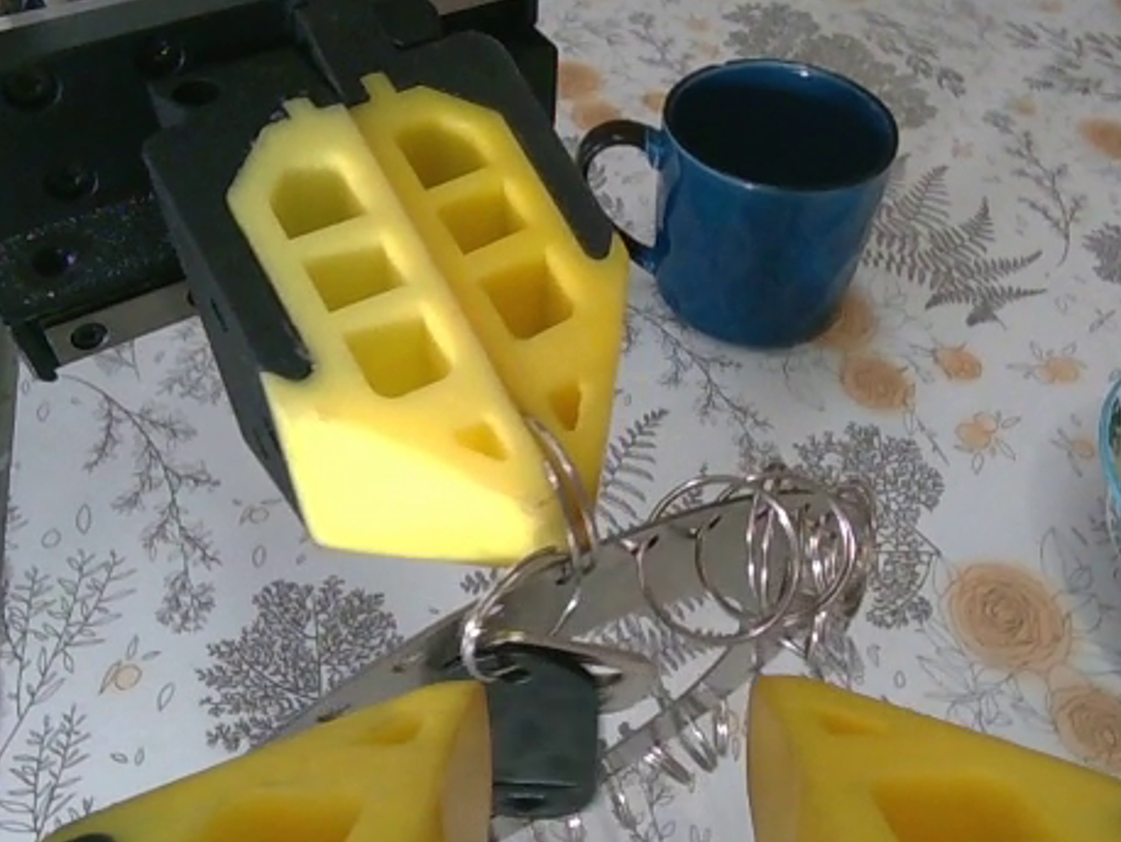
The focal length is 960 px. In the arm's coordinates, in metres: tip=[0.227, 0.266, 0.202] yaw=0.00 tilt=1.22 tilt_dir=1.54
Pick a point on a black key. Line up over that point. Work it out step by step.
Black key: at (542, 735)
Spot straight below the gripper: below the picture
Error right in the picture ≈ -0.007 m
Error up in the picture ≈ 0.011 m
Picture right, in the arm's axes = (cos(yaw), sin(yaw)) = (cos(0.00), sin(0.00)) = (1.000, 0.000)
Picture up, in the arm's axes = (-sin(yaw), cos(yaw)) = (0.000, 1.000)
Move = error right * picture right + error up * picture up = -0.007 * (1.000, 0.000) + 0.011 * (0.000, 1.000) = (-0.007, 0.011) m
Target = tip + move = (0.227, 0.266) + (-0.007, 0.011) = (0.220, 0.277) m
Distance to move = sqrt((-0.007)^2 + 0.011^2) = 0.013 m
Lined up before moving (within 0.02 m)? 0.013 < 0.02, so yes
